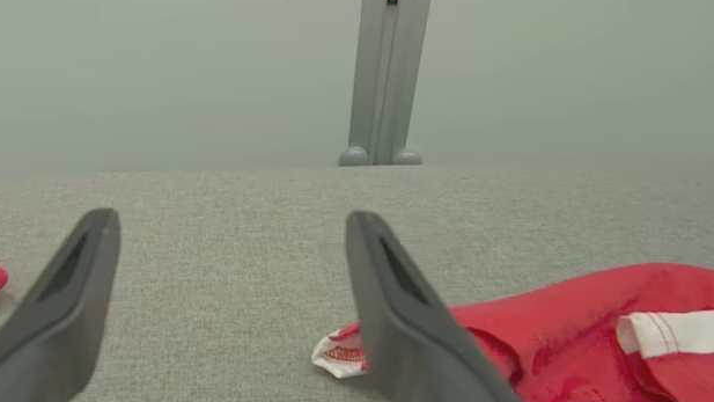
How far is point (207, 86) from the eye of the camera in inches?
27.41

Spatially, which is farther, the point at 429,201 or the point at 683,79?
the point at 683,79

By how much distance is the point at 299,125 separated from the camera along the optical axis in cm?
75.5

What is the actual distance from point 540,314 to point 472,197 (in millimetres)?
182

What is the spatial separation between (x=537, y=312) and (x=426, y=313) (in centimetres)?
18.5

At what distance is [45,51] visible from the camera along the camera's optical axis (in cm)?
62.2

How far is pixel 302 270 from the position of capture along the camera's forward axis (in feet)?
1.07

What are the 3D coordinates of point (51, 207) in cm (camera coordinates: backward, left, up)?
(-36.5, 21.4, -0.5)

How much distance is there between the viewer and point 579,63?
789 millimetres

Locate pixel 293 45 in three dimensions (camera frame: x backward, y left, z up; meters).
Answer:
(-0.700, 0.077, 0.193)

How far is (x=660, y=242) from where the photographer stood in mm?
397

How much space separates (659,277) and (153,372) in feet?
0.80

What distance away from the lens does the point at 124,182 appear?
41.1cm

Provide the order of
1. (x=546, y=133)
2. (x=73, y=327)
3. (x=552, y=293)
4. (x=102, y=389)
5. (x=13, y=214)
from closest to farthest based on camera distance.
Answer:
(x=73, y=327)
(x=102, y=389)
(x=552, y=293)
(x=13, y=214)
(x=546, y=133)

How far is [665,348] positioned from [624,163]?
272 mm

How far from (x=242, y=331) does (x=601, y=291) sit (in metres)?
0.16

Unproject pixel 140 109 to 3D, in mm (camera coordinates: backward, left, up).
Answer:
(-689, 274, 120)

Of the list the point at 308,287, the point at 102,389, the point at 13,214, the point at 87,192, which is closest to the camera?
the point at 102,389

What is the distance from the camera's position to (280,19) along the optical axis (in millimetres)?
679

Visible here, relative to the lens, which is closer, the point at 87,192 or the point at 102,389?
the point at 102,389

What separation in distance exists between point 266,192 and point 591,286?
214mm

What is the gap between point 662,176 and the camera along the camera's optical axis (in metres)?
0.50

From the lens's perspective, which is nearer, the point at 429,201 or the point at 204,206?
the point at 204,206
